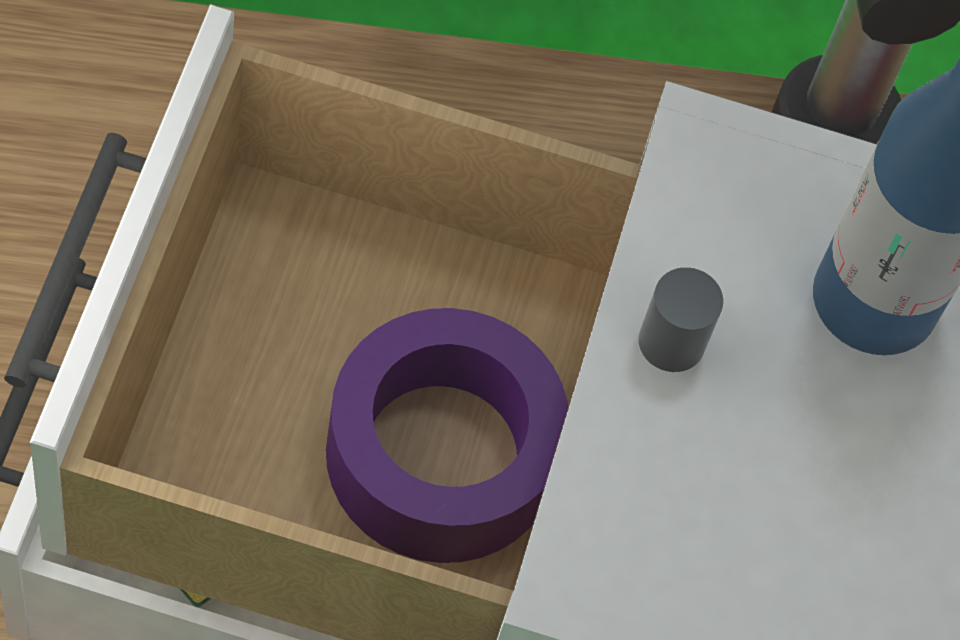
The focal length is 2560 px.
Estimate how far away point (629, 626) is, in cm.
109.8
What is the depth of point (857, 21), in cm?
145.0
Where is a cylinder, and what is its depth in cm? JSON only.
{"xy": [680, 319], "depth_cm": 112.0}
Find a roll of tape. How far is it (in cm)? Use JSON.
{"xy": [472, 368], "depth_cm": 127.3}
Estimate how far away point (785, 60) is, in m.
2.60
